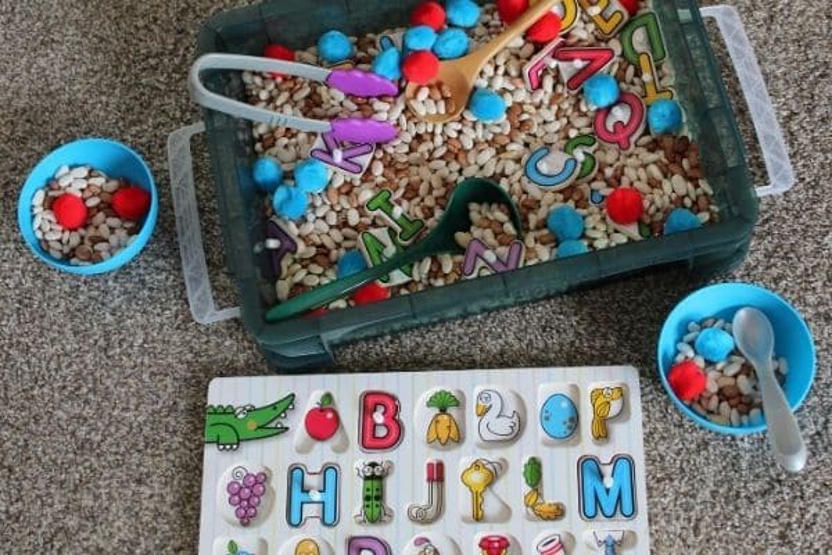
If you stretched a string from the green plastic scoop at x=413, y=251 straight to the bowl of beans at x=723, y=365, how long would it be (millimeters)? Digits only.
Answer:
284
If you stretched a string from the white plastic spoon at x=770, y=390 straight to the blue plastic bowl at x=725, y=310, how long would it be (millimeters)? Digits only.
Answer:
93
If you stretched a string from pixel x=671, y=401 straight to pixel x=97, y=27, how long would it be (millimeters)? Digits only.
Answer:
668
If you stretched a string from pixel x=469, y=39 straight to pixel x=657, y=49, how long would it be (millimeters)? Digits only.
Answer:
173
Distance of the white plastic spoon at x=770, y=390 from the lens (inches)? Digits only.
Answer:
49.2
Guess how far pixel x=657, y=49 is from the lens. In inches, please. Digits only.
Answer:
54.2
